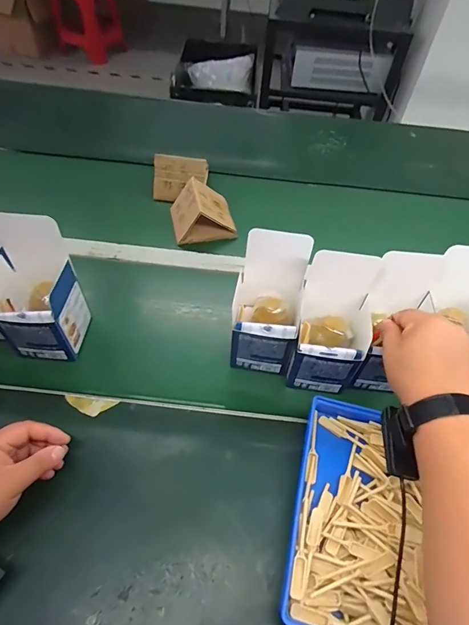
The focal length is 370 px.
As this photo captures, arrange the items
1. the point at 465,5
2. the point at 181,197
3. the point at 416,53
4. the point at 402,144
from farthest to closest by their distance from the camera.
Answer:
the point at 416,53 → the point at 465,5 → the point at 402,144 → the point at 181,197

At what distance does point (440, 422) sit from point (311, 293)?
0.686ft

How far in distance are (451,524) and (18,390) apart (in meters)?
0.50

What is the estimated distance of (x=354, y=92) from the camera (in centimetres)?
198.2

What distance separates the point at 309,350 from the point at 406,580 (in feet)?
0.80

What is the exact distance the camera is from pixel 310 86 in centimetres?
204.4

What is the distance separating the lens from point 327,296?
475 mm

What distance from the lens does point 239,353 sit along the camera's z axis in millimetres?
507

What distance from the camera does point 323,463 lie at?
0.44 metres

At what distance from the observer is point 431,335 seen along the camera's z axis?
1.201ft

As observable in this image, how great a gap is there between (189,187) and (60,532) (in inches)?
22.13

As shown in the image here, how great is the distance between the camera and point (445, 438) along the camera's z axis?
31.6 centimetres

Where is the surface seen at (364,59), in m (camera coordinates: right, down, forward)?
(0.647, -1.260, 1.878)

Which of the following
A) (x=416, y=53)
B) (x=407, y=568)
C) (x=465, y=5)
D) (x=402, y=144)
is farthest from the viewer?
(x=416, y=53)

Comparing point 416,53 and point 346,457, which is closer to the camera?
point 346,457

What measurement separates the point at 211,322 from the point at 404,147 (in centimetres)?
68.8

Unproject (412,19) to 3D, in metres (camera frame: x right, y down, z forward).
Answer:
(0.876, -1.444, 1.863)

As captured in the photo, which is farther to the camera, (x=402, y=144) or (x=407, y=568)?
(x=402, y=144)

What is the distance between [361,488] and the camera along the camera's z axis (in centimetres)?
42.0

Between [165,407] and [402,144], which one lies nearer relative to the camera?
[165,407]

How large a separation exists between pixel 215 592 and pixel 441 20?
2.29 metres

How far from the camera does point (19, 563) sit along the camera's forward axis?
1.231 ft

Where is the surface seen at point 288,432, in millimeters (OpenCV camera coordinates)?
(70, 155, 472)
